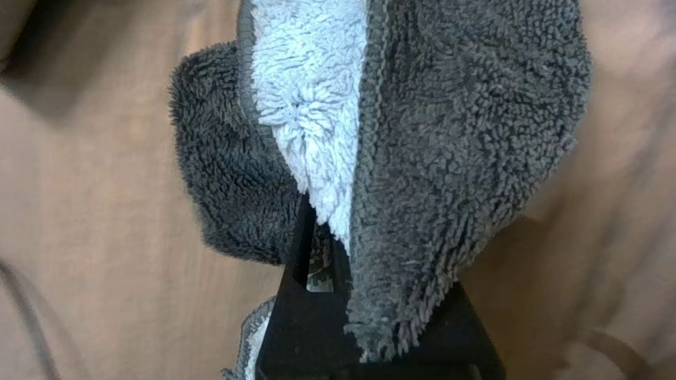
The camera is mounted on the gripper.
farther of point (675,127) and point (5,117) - point (5,117)
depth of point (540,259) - 15.0 centimeters
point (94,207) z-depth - 27.7 centimeters
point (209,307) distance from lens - 24.2 centimeters
